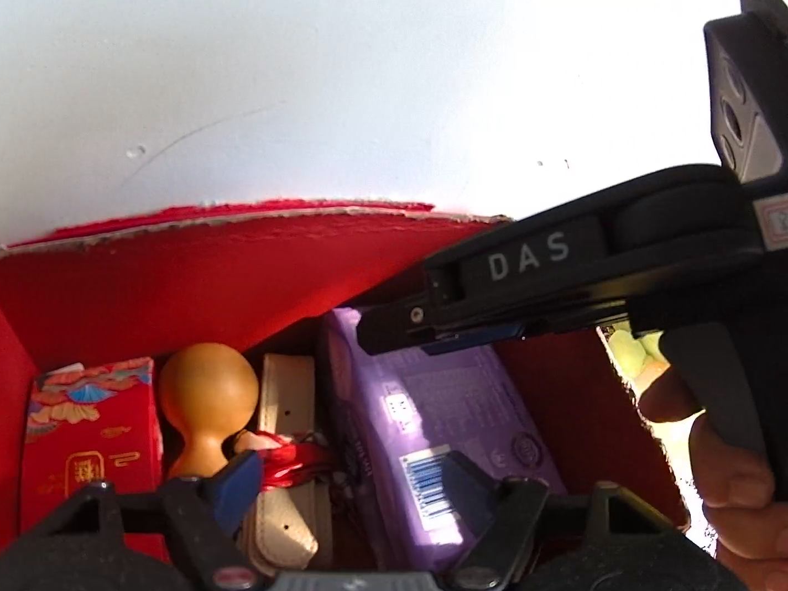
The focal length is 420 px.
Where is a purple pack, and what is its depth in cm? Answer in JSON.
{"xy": [408, 408], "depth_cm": 19.1}
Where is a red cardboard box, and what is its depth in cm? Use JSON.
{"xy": [172, 280], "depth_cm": 18.2}
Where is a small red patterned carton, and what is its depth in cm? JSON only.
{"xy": [92, 423], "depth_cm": 18.0}
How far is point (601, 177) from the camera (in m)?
0.224
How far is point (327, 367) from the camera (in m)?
0.233
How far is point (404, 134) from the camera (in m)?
0.172
